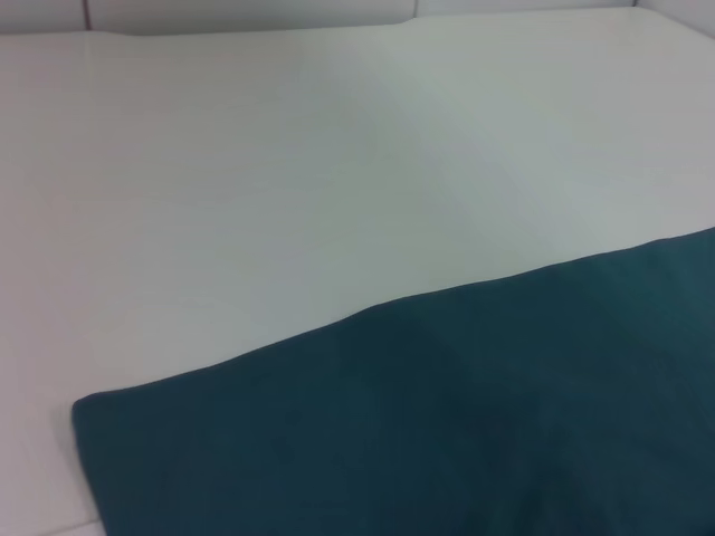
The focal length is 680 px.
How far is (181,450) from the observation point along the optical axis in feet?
1.08

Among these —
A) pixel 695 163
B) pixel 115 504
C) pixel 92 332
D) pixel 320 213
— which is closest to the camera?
pixel 115 504

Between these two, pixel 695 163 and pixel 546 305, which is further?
pixel 695 163

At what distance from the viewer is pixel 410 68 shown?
0.75 metres

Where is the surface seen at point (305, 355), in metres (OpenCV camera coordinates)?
(-0.025, 0.048, 0.385)

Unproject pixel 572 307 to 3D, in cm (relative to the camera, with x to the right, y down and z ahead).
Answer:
(14.4, 2.3, 44.2)

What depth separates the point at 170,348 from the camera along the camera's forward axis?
381 millimetres

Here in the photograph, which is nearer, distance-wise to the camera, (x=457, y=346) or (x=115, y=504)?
(x=115, y=504)

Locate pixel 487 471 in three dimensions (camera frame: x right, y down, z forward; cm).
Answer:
(6.7, 9.8, 33.4)

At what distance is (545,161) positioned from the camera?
60.4cm

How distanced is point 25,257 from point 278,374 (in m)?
0.19

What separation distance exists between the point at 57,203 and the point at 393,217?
24.0 centimetres

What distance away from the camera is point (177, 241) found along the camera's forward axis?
1.509 feet

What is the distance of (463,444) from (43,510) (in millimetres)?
197

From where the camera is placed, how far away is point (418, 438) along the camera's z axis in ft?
1.14

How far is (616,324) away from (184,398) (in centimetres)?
26.8

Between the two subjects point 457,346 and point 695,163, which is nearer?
point 457,346

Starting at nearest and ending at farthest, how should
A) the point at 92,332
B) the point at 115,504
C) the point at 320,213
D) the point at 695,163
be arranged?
the point at 115,504 < the point at 92,332 < the point at 320,213 < the point at 695,163

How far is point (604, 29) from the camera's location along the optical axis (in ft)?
3.03

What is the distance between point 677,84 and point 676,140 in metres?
0.16

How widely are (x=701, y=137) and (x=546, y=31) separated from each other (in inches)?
11.77

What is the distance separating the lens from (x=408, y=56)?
30.61 inches

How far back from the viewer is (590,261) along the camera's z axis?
1.592 ft
